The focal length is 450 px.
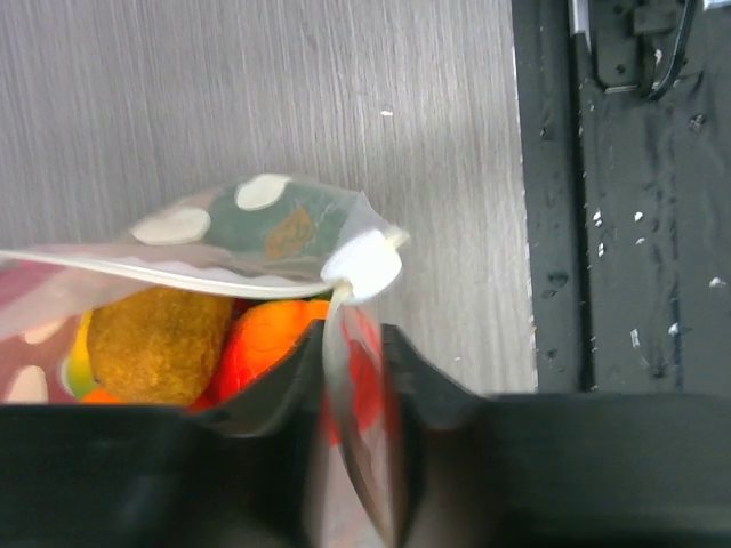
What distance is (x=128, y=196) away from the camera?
36.1 cm

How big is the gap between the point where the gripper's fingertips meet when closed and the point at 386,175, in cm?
21.2

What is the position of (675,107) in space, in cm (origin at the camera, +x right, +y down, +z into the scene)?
(21.6, -11.8, 31.0)

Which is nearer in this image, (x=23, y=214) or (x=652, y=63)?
(x=652, y=63)

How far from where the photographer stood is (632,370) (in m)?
0.33

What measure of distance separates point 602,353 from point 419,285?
5.70 inches

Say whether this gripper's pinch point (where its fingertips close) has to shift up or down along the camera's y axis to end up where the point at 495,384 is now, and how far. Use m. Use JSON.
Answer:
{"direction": "down", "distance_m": 0.064}

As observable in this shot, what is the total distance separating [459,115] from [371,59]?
3.07 inches

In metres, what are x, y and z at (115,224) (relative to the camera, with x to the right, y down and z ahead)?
(-0.205, -0.043, 0.364)

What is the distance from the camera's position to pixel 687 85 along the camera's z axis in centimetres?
30.7

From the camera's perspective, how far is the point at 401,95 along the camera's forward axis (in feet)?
1.09

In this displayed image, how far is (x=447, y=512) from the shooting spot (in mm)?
65

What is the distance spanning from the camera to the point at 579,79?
1.049 feet

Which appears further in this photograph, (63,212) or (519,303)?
(63,212)

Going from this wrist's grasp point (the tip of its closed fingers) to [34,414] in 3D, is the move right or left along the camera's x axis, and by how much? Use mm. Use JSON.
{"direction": "left", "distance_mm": 22}

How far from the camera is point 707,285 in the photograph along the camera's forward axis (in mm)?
318

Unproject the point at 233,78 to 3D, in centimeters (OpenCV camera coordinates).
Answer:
(-10.3, -15.3, 34.4)

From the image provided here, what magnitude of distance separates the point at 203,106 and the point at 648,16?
32.5 cm

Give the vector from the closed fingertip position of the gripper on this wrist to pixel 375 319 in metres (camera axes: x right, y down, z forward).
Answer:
(0.010, 0.015, 0.198)

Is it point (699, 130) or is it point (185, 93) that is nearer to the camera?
point (699, 130)

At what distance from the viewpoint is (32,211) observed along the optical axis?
0.37 metres

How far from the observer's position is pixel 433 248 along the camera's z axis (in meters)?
0.34

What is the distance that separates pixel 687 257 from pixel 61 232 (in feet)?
1.60

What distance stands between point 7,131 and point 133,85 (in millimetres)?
117

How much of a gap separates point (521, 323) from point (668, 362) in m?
0.11
